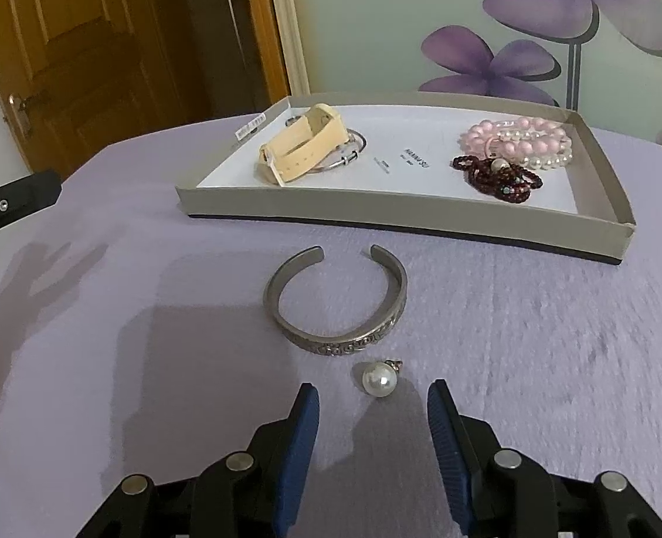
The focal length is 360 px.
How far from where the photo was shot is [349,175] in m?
0.257

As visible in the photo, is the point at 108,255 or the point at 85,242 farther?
the point at 85,242

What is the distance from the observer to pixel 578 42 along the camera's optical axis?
0.439 m

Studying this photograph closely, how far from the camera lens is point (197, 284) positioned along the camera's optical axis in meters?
0.202

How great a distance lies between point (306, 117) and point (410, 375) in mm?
238

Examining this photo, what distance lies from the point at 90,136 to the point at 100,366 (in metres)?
1.372

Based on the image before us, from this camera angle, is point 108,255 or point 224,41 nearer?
point 108,255

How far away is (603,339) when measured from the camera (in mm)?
126

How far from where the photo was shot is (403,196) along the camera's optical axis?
7.12 inches

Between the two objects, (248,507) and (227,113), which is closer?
(248,507)

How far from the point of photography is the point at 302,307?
173mm

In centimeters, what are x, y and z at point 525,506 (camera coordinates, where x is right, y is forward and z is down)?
(3.8, 5.3, 4.7)

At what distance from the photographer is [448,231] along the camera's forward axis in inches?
7.36

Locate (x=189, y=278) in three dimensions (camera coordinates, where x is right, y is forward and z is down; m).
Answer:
(-0.086, 0.207, 0.005)

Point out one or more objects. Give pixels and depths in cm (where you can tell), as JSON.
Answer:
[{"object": "grey tray", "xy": [404, 213], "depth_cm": 18.9}, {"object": "pearl earring", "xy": [379, 379], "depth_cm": 13.0}, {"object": "silver cuff bangle", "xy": [340, 339]}]

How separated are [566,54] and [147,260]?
2.322 ft

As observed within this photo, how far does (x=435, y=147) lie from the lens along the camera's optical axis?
27.3 centimetres

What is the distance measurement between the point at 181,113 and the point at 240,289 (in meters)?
1.762
